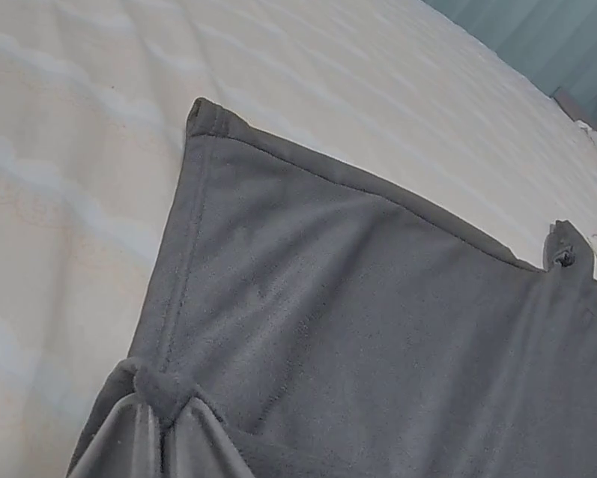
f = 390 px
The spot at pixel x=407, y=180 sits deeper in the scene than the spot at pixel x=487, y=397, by 0.100 meters.
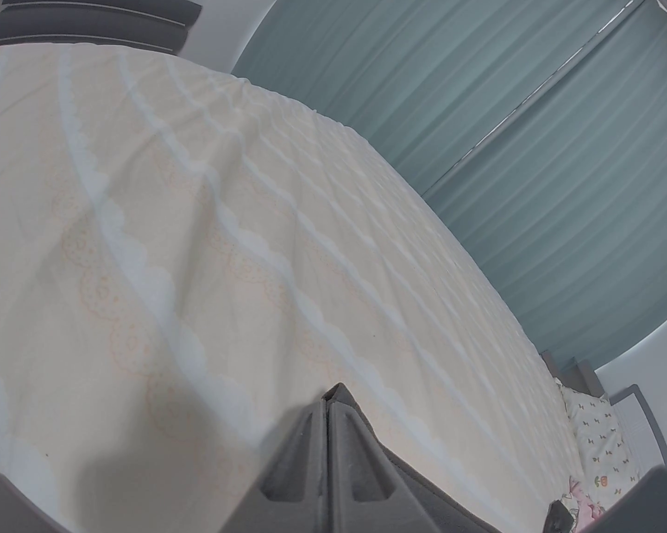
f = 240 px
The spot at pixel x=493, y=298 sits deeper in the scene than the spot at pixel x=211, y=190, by 0.563 meters.
